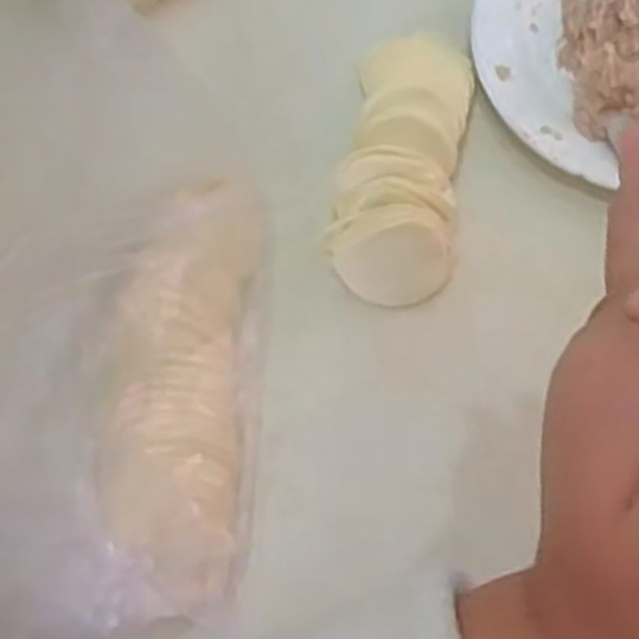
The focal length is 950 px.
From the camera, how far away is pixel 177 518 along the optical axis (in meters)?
0.488

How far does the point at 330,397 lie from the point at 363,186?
0.119 metres

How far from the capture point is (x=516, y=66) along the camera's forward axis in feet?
1.889

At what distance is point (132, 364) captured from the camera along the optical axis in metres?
0.499

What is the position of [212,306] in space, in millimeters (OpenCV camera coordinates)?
(-58, -9, 535)

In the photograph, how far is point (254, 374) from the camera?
0.551 metres

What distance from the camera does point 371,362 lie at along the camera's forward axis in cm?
54.8

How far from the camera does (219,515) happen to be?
509mm

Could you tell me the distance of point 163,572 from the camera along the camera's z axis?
0.479m

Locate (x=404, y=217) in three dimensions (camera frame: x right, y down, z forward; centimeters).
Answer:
(4.8, -5.8, 53.0)

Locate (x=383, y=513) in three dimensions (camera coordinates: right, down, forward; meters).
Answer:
(0.036, 0.100, 0.526)

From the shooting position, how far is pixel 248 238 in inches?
22.27

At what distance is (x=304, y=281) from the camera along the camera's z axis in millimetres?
555

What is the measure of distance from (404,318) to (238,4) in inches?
9.75

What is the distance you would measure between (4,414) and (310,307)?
0.169 metres
